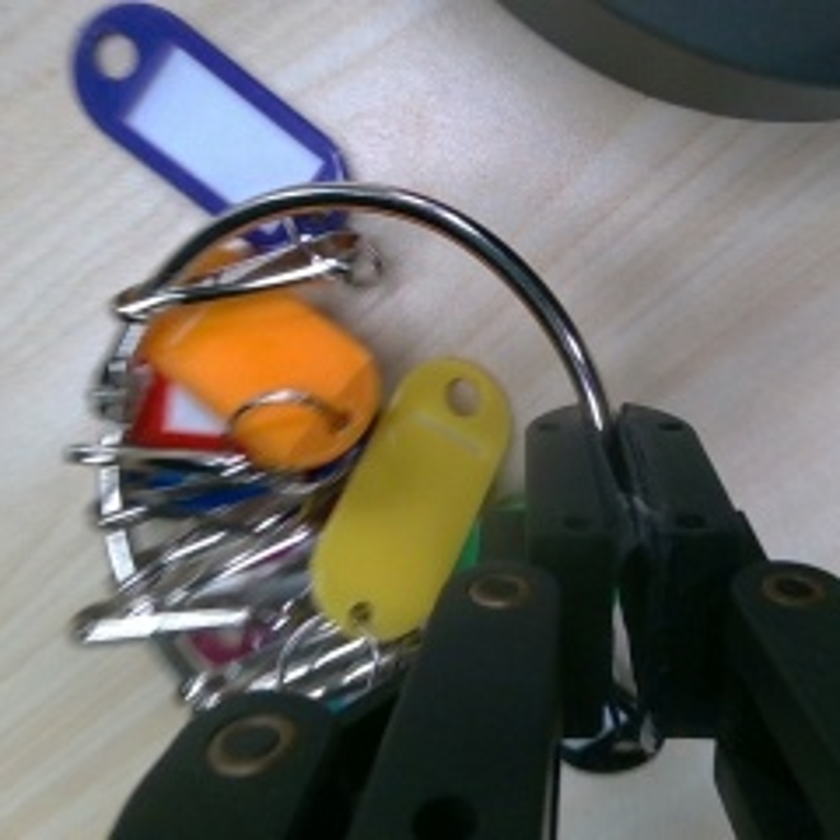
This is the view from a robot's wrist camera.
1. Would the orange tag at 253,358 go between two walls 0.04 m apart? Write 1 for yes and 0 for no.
1
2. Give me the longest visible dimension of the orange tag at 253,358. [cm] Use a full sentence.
Physically, the orange tag at 253,358 is about 3.1 cm in length.
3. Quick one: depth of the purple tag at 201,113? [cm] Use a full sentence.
The camera is separated from the purple tag at 201,113 by 11.9 cm.
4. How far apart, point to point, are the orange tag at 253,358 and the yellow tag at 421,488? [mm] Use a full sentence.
The straight-line distance between the orange tag at 253,358 and the yellow tag at 421,488 is 32 mm.
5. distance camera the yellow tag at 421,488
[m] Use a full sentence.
Relative to the camera, the yellow tag at 421,488 sits at a depth of 0.119 m.
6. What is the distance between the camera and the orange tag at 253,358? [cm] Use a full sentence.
The estimated depth of the orange tag at 253,358 from the camera is 11.1 cm.
